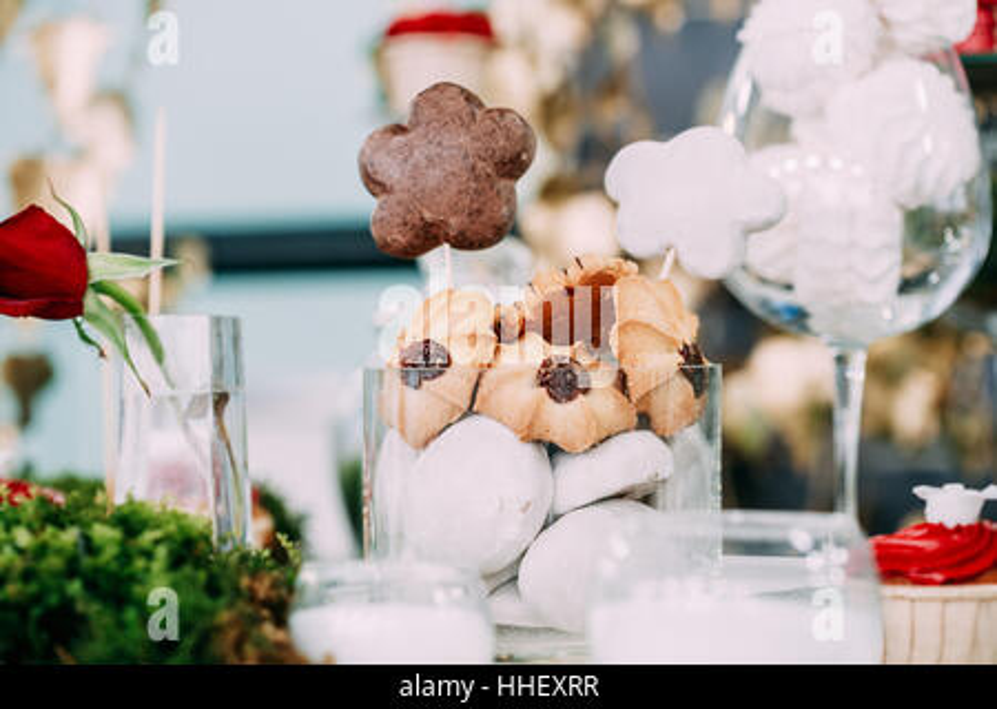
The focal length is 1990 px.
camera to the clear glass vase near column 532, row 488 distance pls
Approx. 64.1cm.
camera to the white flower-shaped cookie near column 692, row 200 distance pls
Approx. 68.7cm.
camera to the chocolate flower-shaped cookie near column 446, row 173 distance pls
Approx. 68.8cm.
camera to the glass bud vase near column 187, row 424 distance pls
Approx. 69.3cm.
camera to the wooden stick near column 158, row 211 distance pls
Approx. 68.5cm.
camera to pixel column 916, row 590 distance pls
Approx. 63.9cm.
